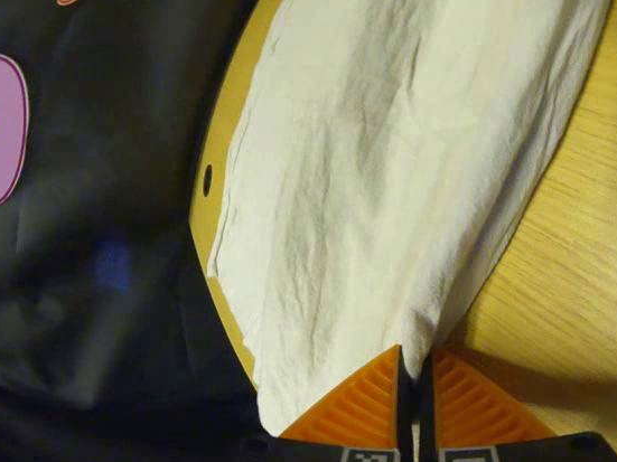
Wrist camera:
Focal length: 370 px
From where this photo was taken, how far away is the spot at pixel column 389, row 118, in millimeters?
163
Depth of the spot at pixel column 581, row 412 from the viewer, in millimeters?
82
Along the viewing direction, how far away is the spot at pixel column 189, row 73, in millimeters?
557
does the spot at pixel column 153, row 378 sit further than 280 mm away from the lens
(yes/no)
Yes
